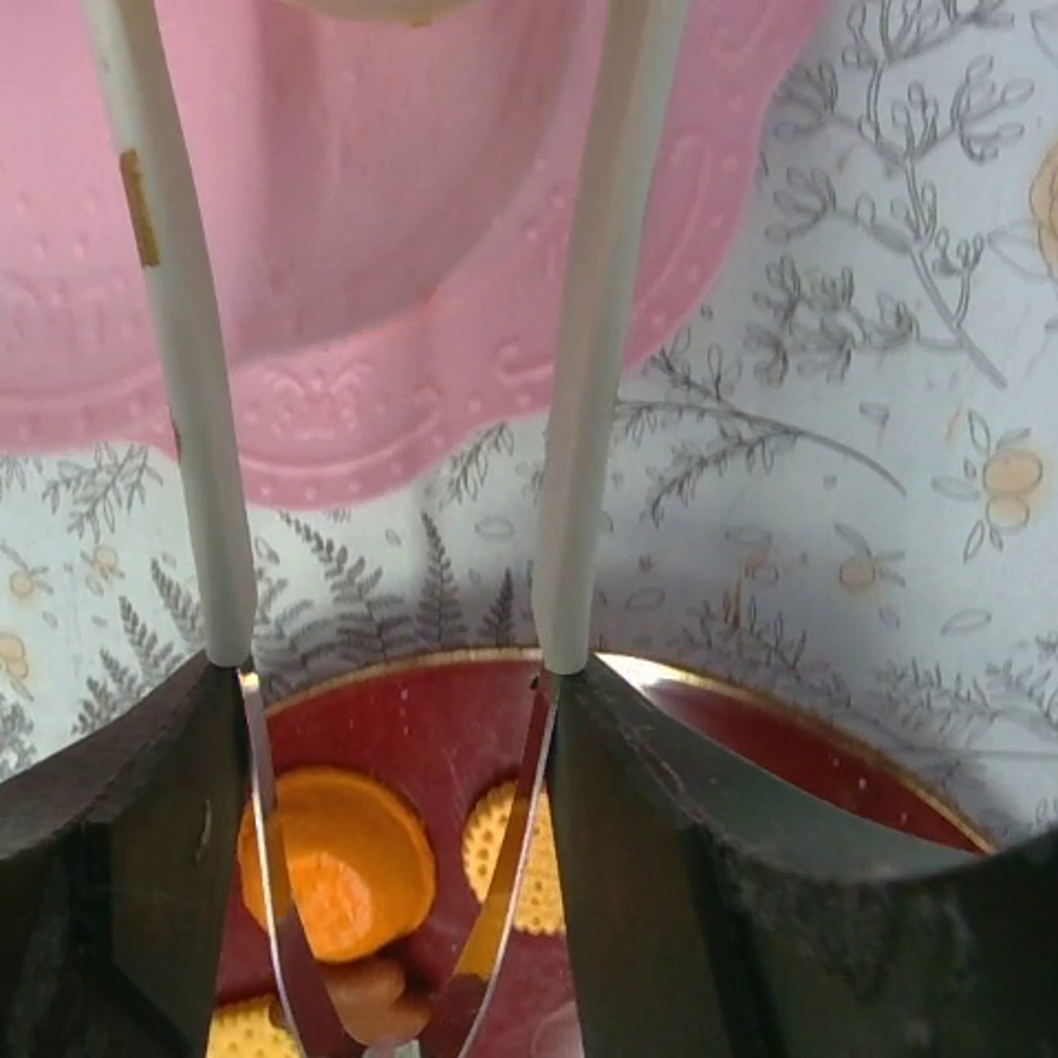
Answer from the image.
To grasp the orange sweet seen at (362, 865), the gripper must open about 4.2 cm.
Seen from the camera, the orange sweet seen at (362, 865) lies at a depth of 27.7 cm.
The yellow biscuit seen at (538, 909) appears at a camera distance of 27.6 cm.
